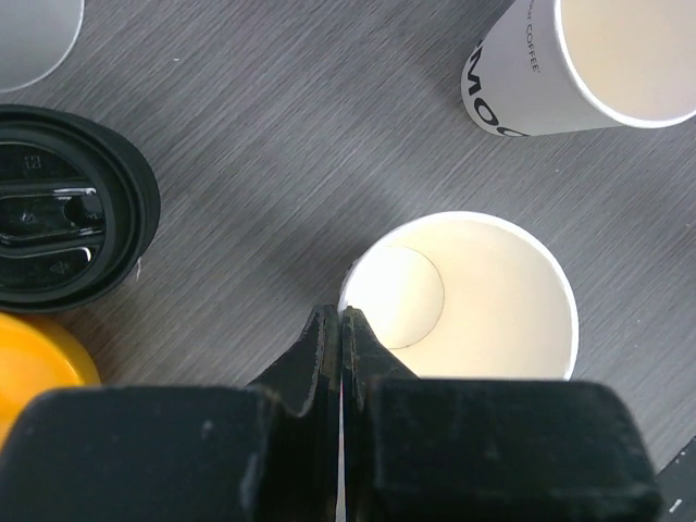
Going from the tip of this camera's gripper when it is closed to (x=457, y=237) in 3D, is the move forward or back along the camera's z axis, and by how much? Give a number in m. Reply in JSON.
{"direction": "forward", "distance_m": 0.022}

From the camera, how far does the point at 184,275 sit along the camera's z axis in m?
0.248

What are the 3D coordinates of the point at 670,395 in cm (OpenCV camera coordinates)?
(24.0, 9.9, 31.6)

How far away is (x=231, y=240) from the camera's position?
0.250 metres

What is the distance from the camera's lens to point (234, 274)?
0.253 m

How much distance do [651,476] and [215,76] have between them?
259 mm

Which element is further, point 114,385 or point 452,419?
point 114,385

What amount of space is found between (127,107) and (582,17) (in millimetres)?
252

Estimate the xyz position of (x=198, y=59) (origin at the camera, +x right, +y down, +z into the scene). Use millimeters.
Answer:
(-84, -114, 236)

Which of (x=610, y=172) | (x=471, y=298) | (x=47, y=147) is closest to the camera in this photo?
(x=47, y=147)

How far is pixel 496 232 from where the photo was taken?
0.151 m

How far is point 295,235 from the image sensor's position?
10.08 inches

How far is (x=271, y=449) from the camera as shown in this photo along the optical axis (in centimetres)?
3.6

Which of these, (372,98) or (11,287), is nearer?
(11,287)

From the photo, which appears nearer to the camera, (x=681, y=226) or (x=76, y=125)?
(x=76, y=125)

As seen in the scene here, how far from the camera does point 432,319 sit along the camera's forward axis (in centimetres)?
22.9

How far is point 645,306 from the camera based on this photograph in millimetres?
303

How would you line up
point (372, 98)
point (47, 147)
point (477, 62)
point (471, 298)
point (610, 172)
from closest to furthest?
1. point (47, 147)
2. point (471, 298)
3. point (477, 62)
4. point (372, 98)
5. point (610, 172)

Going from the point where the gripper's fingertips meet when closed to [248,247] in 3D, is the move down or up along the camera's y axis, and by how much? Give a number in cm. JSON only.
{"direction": "up", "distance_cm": 2.8}

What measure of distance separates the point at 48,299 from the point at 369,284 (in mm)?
145

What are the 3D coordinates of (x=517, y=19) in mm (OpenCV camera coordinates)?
(74, -107, 186)

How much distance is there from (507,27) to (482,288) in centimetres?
12.2

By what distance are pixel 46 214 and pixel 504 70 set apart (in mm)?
213

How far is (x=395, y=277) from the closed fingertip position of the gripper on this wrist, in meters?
0.082

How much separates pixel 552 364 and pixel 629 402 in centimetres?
21.3

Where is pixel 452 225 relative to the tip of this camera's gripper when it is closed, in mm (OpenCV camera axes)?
(41, -32, 6)

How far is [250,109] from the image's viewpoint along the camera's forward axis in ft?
0.800
